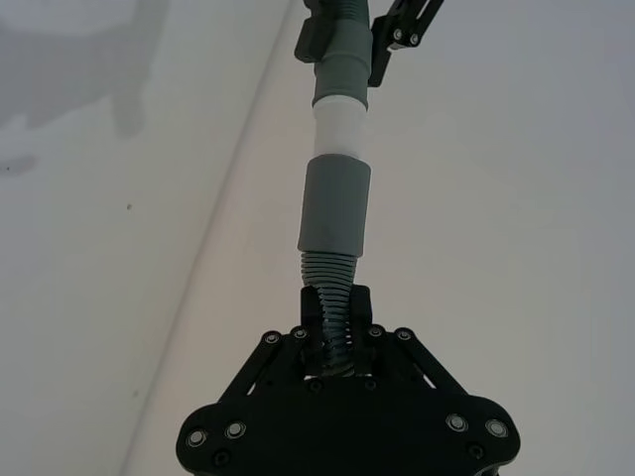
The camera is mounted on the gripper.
Of the surface at x=322, y=311 and the surface at x=391, y=418, which has the smaller depth?
1. the surface at x=322, y=311 2. the surface at x=391, y=418
=> 2.
Would you say the surface at x=329, y=432 is behind the surface at x=306, y=37, depth-wise, from the camera's view?
1. Yes 2. No
=> 2.
how far away is the surface at x=306, y=37 from the surface at x=329, y=432
1. 59.0 cm 2. 16.5 cm 3. 31.2 cm
=> 2.
Depth reading at the surface at x=364, y=405?
1. 10.7 cm 2. 22.8 cm 3. 48.7 cm
=> 1.
In this image, is the surface at x=339, y=71 over 40 cm away from the camera?
1. No 2. Yes
=> 1.
What's the camera's distance to the surface at x=310, y=445?
1. 9.6 cm 2. 5.2 cm 3. 2.9 cm
=> 1.
